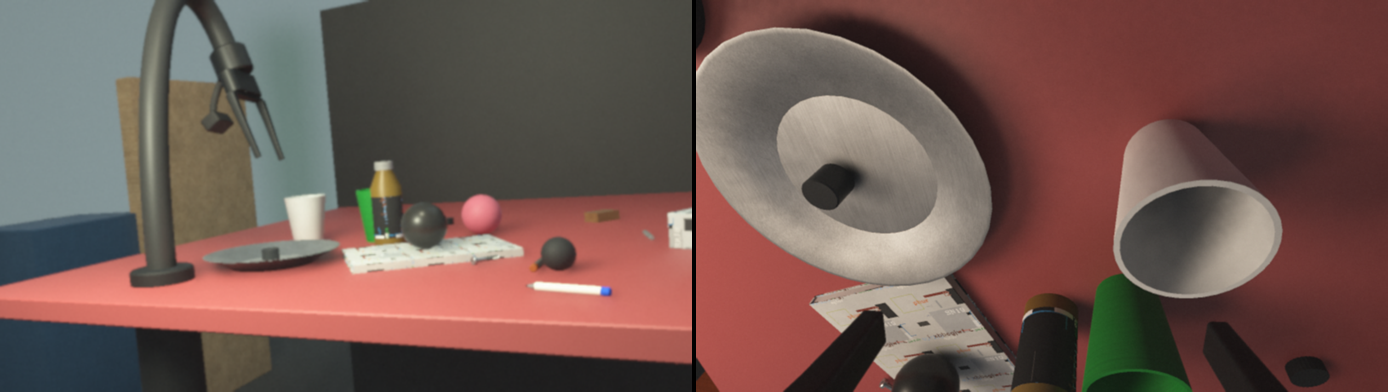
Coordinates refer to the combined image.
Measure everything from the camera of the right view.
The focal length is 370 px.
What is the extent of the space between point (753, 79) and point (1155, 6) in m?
0.240

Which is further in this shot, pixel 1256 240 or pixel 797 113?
pixel 797 113

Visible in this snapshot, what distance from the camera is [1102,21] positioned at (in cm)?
20.1

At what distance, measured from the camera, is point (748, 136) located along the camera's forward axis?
0.846 feet

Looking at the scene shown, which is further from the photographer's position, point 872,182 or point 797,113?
point 872,182

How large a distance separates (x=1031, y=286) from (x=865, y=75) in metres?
0.213

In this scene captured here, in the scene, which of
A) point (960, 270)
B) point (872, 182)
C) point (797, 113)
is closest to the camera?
point (797, 113)

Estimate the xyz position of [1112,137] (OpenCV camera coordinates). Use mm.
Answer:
(45, -38, 241)

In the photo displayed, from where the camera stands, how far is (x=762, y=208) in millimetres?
289

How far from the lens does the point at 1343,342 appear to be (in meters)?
0.335

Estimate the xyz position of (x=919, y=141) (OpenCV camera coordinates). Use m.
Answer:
(-0.083, -0.037, 0.252)

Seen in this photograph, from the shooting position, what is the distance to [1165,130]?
0.214 m

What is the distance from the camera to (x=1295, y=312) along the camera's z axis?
318 millimetres

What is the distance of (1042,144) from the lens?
0.817 ft

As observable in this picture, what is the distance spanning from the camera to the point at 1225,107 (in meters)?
0.221

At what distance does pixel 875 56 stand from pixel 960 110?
57mm

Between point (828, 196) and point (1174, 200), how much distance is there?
23.7 cm
